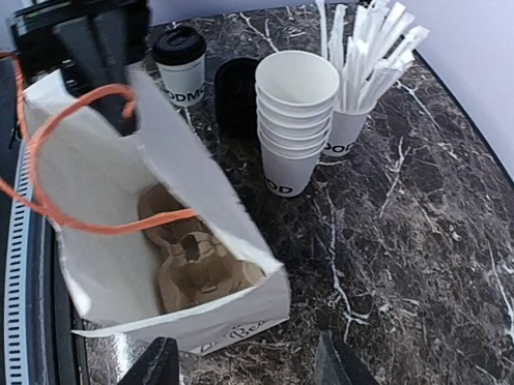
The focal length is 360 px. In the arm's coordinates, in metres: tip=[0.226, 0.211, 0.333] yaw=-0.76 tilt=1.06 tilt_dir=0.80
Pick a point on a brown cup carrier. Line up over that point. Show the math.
Brown cup carrier: at (199, 273)
Where the gripper would land: (241, 382)
Error right in the picture ≈ -0.045 m
Error up in the picture ≈ 0.111 m
Picture right, in the arm's axes = (cos(yaw), sin(yaw)) = (cos(-0.76), sin(-0.76)) = (0.725, -0.689)
Picture up, in the arm's axes = (-sin(yaw), cos(yaw)) = (0.689, 0.725)
Move = error right × picture right + error up × picture up = -0.045 × (0.725, -0.689) + 0.111 × (0.689, 0.725) = (0.044, 0.111) m
Target = tip + move = (0.226, 0.211) + (0.044, 0.111) = (0.270, 0.322) m
Length of the move = √(0.044² + 0.111²) = 0.119 m
Lined up to begin with (within 0.02 m)? 0.119 ≥ 0.02, so no
